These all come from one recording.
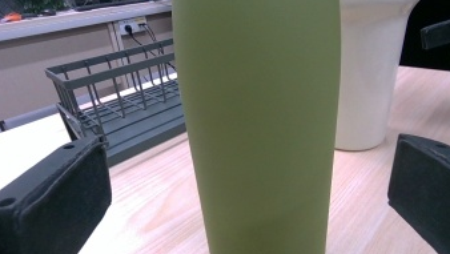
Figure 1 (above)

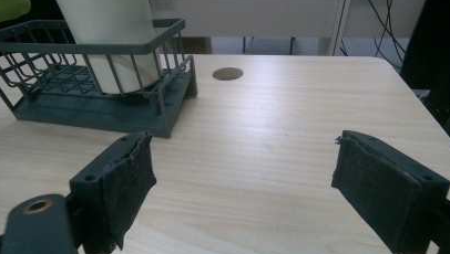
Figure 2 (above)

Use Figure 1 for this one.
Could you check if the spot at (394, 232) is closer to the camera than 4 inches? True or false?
false
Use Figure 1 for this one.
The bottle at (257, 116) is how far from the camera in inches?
approx. 4.0 inches
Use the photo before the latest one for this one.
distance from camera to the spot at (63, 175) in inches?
approx. 2.7 inches
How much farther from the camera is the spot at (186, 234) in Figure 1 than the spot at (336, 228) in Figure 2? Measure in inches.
1.9 inches
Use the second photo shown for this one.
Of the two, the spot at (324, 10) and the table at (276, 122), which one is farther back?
the spot at (324, 10)
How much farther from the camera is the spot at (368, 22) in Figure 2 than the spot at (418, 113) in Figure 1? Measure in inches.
40.0 inches
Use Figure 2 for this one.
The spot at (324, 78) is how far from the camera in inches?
approx. 14.3 inches
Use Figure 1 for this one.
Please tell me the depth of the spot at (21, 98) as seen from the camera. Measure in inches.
approx. 56.5 inches
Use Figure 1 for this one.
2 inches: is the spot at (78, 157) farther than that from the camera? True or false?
true
